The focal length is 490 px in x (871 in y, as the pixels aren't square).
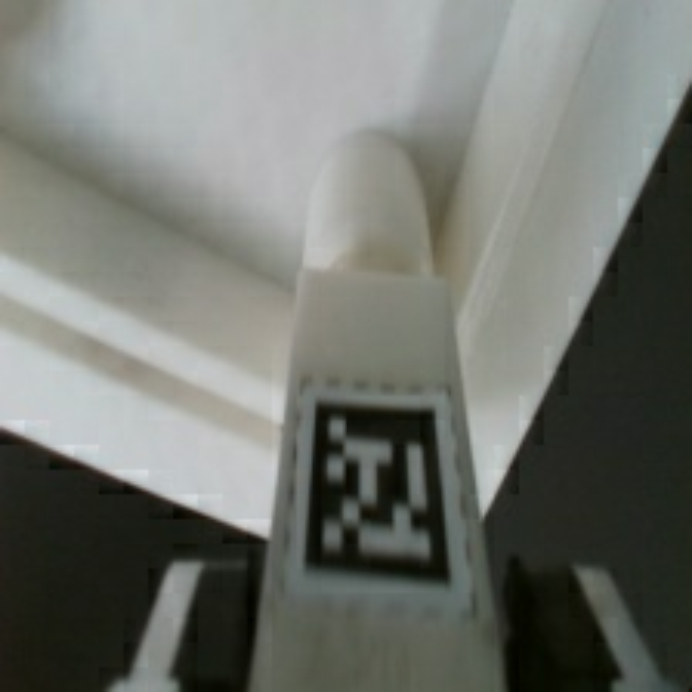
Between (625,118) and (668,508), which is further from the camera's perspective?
(668,508)

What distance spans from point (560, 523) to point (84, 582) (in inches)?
7.20

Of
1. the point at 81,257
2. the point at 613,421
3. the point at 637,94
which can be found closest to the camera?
the point at 637,94

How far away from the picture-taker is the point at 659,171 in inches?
5.13

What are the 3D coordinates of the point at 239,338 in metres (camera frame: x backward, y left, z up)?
(-0.125, 0.029, 0.000)

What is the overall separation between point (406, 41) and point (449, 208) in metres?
0.03

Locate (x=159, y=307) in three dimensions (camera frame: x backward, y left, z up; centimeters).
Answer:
(-11.9, 4.7, 0.5)

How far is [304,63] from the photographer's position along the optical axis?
0.12m

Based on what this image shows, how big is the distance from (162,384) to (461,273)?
7.5 centimetres

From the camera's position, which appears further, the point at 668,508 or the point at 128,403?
the point at 668,508

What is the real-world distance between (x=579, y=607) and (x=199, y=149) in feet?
0.34

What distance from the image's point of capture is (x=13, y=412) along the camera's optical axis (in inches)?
4.89

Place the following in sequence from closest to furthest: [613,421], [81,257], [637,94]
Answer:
1. [637,94]
2. [81,257]
3. [613,421]

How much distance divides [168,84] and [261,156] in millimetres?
24

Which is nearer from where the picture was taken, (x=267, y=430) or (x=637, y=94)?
(x=637, y=94)

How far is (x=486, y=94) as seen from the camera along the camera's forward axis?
120mm

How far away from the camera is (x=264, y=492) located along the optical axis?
13.3cm

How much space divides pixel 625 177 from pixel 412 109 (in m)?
0.05

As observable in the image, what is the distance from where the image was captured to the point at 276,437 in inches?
5.06

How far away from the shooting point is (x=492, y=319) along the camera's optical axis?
0.12 m

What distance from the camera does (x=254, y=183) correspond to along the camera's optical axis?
13.1cm

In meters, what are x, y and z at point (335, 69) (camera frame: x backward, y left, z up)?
(-0.120, 0.004, 0.037)

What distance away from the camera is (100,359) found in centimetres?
11.9
